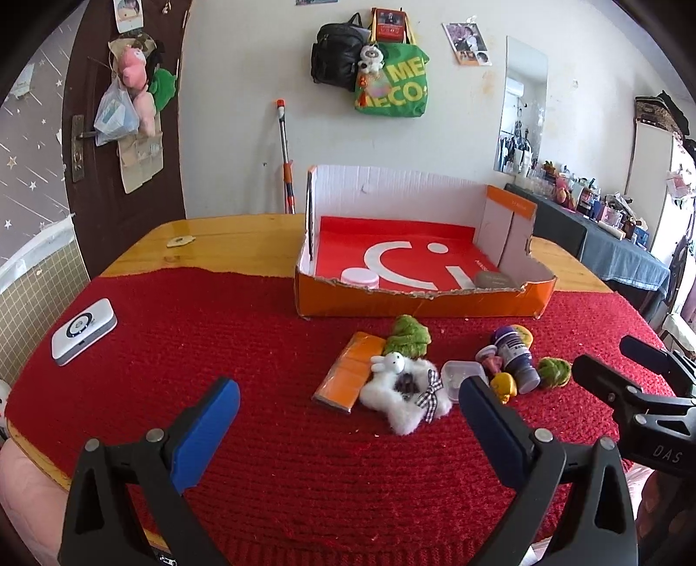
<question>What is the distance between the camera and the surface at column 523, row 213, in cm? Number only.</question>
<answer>27.7</answer>
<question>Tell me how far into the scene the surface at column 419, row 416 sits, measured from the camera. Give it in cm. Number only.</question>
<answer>15.2</answer>
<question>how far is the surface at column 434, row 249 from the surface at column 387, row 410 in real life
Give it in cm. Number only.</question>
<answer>28.6</answer>
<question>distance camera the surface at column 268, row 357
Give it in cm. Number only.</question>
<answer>19.7</answer>
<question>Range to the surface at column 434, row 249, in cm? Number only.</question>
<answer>37.9</answer>
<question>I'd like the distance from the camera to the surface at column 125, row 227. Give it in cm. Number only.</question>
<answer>82.8</answer>
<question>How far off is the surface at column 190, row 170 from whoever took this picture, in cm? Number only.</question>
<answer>117.9</answer>
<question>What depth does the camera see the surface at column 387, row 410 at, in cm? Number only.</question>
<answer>15.6</answer>
